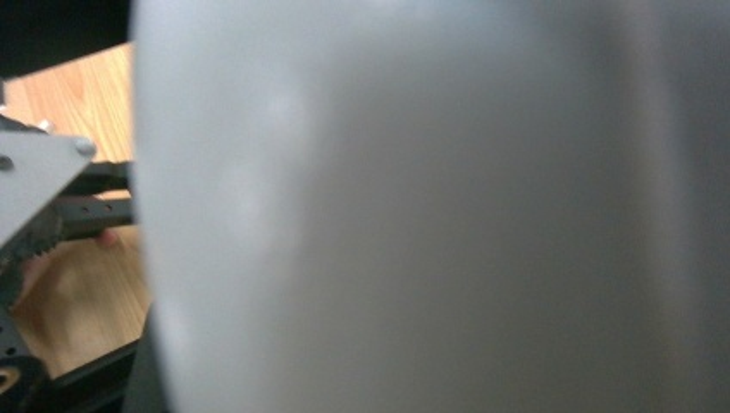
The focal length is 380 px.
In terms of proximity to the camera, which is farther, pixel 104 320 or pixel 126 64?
pixel 126 64

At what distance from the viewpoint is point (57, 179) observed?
13.6 centimetres

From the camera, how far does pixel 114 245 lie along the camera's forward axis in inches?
9.59

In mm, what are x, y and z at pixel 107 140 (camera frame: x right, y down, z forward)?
(-209, -54, 302)

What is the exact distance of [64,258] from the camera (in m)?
0.239

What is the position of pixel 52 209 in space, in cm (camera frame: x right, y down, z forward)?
(-14.4, 0.1, 17.1)

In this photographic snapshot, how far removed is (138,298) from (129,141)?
0.144 m

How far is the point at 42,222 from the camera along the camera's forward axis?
16.4 cm

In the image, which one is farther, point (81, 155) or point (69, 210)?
point (69, 210)

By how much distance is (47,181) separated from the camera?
0.134m

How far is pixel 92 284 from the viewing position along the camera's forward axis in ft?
0.748

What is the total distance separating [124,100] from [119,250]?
0.162 meters

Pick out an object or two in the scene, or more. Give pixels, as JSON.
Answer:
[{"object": "bottle", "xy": [431, 207]}]

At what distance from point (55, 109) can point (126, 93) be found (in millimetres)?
58

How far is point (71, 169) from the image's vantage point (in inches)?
5.46

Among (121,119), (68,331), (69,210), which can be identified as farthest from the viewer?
(121,119)

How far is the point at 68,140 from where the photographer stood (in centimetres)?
13.9

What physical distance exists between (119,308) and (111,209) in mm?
65
